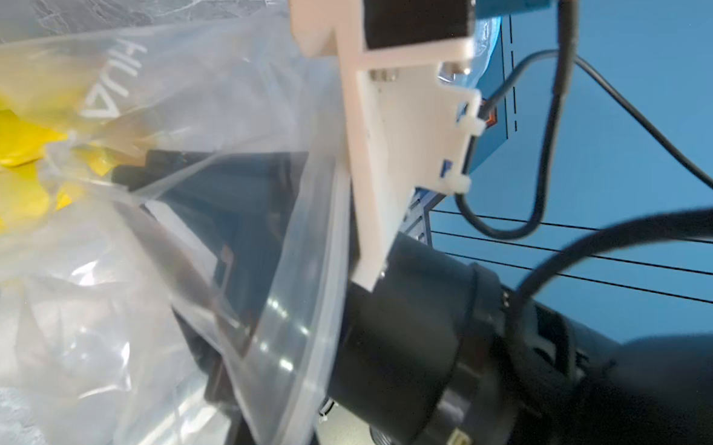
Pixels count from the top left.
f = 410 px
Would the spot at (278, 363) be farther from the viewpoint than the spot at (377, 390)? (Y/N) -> N.
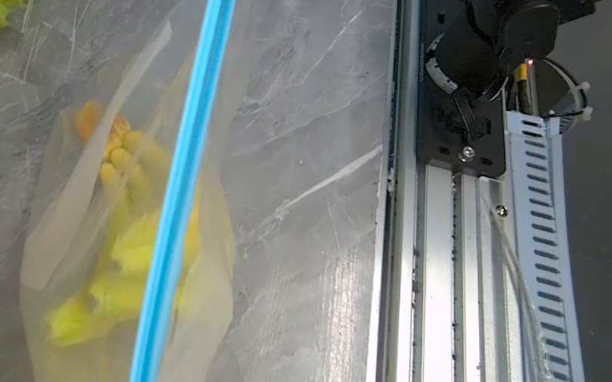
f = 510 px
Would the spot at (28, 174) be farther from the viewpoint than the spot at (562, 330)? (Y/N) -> N.
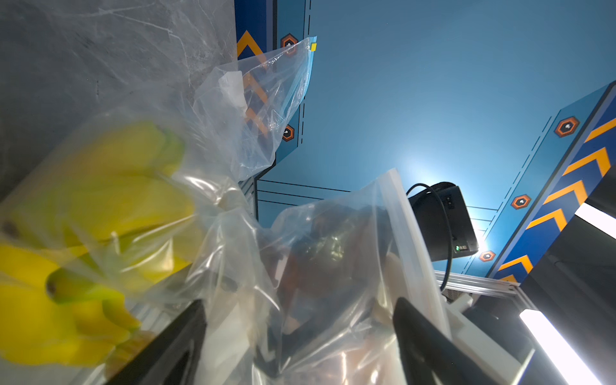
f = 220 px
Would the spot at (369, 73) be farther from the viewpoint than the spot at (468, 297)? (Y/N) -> Y.
